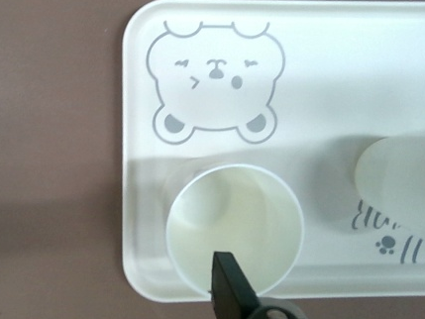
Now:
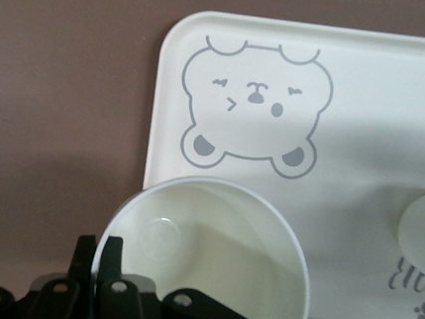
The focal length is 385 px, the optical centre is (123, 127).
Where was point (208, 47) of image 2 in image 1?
[167, 31]
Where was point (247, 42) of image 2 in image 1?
[202, 22]
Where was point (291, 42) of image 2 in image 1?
[242, 18]
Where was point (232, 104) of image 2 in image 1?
[195, 82]
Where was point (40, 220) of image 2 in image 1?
[31, 212]
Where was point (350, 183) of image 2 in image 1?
[309, 141]
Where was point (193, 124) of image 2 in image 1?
[162, 105]
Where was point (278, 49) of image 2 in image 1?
[231, 26]
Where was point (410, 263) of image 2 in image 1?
[368, 204]
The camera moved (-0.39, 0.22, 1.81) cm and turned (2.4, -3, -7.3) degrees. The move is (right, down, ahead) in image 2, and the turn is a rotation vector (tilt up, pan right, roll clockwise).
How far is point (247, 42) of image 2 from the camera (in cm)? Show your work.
Match in image 1: (202, 22)
Lens distortion: small
With the camera's turn undone = (202, 22) rotated by (-2.4, 3, 7.3) degrees = (234, 50)
Shift in x = 234 - 247 = -13 px
Pixels from centre = 234 - 123 = 111 px
Depth = (focal length × move right - pixels from centre × move ahead) / shift = (385 × (-0.39) - 111 × 1.81) / (-13) = (-150.15 - 200.91) / (-13) = -351.06 / (-13) = 27.0 cm
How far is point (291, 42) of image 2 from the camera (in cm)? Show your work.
Match in image 1: (242, 18)
Lens distortion: small
With the camera's turn undone = (242, 18) rotated by (-2.4, 3, 7.3) degrees = (275, 51)
Shift in x = 275 - 291 = -16 px
Pixels from centre = 275 - 123 = 152 px
Depth = (focal length × move right - pixels from centre × move ahead) / shift = (385 × (-0.39) - 152 × 1.81) / (-16) = (-150.15 - 275.12) / (-16) = -425.27 / (-16) = 26.6 cm
